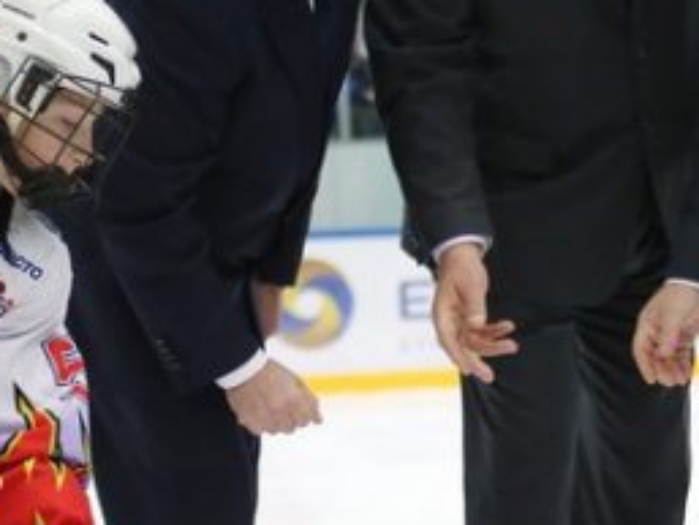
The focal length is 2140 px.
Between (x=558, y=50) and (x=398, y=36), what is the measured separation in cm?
23

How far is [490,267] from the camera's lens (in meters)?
3.06

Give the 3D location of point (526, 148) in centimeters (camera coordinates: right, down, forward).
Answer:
(25, -16, 307)

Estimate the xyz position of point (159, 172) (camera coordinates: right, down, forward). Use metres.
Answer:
(-0.23, -0.11, 2.66)

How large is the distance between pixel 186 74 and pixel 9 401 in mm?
454

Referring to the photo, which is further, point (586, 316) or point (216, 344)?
point (586, 316)

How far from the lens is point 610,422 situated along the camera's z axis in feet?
10.4

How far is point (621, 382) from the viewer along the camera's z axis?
10.4 feet

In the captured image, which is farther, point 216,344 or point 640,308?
point 640,308

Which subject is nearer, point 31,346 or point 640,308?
point 31,346

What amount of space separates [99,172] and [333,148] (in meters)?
7.55

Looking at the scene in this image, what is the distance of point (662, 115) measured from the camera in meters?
3.08

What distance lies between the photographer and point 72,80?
7.62 feet

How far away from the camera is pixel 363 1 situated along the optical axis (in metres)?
3.01

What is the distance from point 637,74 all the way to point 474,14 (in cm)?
25

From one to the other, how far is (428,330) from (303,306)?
516mm

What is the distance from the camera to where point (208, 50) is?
2676mm

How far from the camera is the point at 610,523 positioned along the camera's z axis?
10.5 ft

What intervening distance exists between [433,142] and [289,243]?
0.25m

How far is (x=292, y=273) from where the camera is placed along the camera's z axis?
9.49ft

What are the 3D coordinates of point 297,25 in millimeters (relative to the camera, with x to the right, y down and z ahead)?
(-65, -301, 2750)
